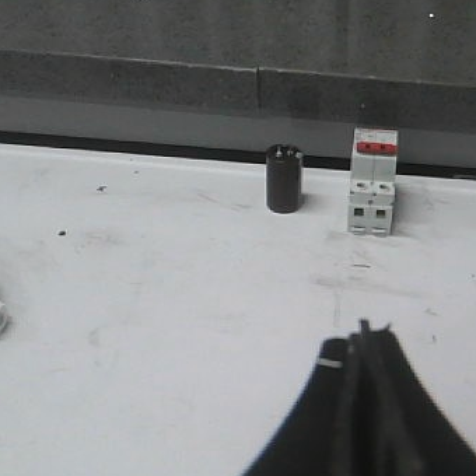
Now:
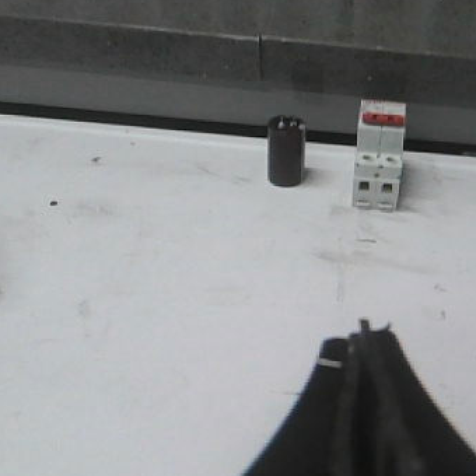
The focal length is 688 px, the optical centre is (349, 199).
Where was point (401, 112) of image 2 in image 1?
[393, 140]
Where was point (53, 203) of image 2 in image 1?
[62, 233]
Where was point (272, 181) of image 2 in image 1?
[270, 207]
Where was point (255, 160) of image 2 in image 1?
[254, 186]
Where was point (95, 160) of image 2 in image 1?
[101, 189]
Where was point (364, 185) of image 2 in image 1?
[359, 211]
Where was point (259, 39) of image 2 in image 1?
[257, 71]
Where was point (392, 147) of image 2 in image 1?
[385, 175]
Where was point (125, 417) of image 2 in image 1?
[135, 444]
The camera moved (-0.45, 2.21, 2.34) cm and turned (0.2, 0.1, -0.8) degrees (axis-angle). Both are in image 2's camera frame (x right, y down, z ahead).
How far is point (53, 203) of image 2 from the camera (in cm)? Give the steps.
In image 1: (62, 233)
Lens distortion: small
With the camera's turn undone = (62, 233) rotated by (-0.2, -0.1, 0.8) degrees = (60, 231)
Parallax in y = 231 − 203 = 28 px
Pixels from centre = 231 − 199 = 32 px
Depth = (focal length × move down − pixels from centre × move ahead) ÷ parallax = (688 × 2.21 − 32 × 2.34) ÷ 28 = (1520.48 − 74.88) ÷ 28 = 1445.6 ÷ 28 = 51.6 cm
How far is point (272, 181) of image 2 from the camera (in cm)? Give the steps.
In image 1: (270, 207)
Lens distortion: small
With the camera's turn undone = (270, 207) rotated by (-0.2, -0.1, 0.8) degrees = (269, 208)
Parallax in y = 208 − 181 = 27 px
Pixels from centre = 208 − 199 = 9 px
Depth = (focal length × move down − pixels from centre × move ahead) ÷ parallax = (688 × 2.21 − 9 × 2.34) ÷ 27 = (1520.48 − 21.06) ÷ 27 = 1499.42 ÷ 27 = 55.5 cm
